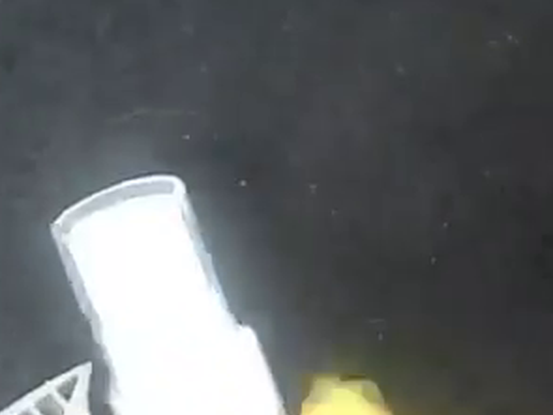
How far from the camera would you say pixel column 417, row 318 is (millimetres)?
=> Close to 140 millimetres.
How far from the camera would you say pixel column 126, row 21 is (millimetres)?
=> Close to 124 millimetres.
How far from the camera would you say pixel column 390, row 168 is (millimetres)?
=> Close to 133 millimetres.
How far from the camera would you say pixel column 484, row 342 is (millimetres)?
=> Close to 142 millimetres.
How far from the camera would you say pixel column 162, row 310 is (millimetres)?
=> Close to 113 millimetres.
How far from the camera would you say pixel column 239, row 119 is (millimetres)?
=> Close to 129 millimetres.
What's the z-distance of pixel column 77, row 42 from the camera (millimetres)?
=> The camera is 124 millimetres from pixel column 77, row 42.
